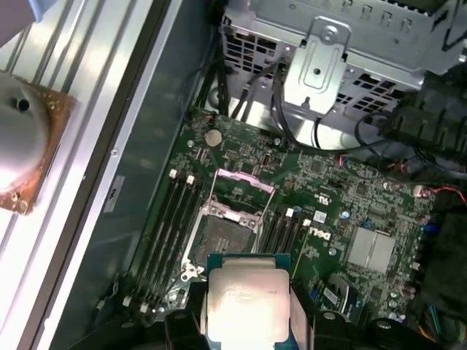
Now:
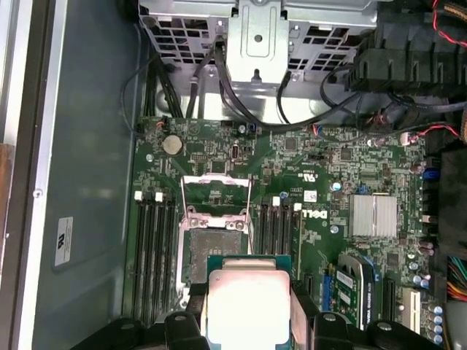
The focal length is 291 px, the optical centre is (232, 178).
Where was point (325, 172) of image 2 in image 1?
[338, 199]
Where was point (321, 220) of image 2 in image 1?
[323, 240]
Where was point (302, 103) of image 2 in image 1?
[335, 134]
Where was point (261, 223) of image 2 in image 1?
[270, 228]
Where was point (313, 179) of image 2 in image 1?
[326, 203]
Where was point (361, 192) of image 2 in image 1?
[365, 226]
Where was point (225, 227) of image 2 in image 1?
[239, 222]
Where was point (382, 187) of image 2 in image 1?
[385, 227]
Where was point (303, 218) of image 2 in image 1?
[308, 233]
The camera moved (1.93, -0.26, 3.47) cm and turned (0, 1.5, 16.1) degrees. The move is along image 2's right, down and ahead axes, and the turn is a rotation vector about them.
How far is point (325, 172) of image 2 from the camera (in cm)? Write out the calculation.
Match in image 1: (338, 199)
Lens distortion: small
Corrected for the turn = (338, 199) rotated by (0, -1.5, -16.1) degrees = (331, 170)
Disparity in x = 331 - 325 = 6 px, too small to triangulate
Depth by eye ≈ 30.1 cm
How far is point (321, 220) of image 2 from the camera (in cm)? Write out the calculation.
Match in image 1: (323, 240)
Lens distortion: small
Corrected for the turn = (323, 240) rotated by (0, -1.5, -16.1) degrees = (328, 213)
Disparity in x = 328 - 321 = 7 px, too small to triangulate
Depth by eye ≈ 29.7 cm
